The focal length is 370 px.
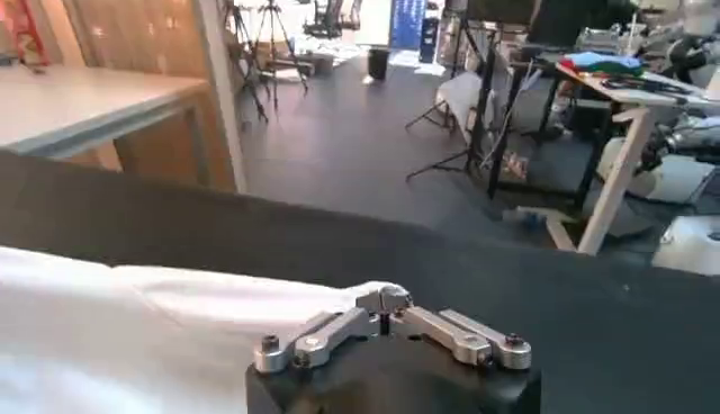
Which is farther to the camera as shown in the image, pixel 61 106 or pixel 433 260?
pixel 61 106

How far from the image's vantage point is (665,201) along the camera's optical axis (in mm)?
2152

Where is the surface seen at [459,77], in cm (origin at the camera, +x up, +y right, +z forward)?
(118.6, 85.5, 321.6)

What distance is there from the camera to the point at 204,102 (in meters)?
1.09

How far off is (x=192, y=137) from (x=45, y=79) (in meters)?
0.42

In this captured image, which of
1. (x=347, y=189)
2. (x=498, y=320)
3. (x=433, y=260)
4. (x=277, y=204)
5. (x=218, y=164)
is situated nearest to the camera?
(x=498, y=320)

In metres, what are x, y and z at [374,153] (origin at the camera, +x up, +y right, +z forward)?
(0.451, 0.090, 2.842)

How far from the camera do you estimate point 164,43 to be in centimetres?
120.7

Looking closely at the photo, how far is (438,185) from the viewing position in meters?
2.42

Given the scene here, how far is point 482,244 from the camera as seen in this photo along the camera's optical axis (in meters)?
0.43

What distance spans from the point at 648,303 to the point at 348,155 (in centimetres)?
251.1

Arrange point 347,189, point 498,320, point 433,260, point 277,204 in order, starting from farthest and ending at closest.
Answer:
point 347,189, point 277,204, point 433,260, point 498,320

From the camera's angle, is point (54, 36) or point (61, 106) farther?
point (54, 36)

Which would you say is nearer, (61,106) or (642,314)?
(642,314)

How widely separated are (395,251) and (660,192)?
2399 millimetres

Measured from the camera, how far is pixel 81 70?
116.5 centimetres

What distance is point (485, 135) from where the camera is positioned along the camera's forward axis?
2438mm

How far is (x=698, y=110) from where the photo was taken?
3.506 feet

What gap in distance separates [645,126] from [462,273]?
124.1 cm

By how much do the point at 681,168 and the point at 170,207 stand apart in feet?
8.50

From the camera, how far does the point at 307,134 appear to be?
3.15m

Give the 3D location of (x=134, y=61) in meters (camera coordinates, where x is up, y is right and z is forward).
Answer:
(0.531, -0.804, 1.281)

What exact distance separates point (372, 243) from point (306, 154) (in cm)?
243.3
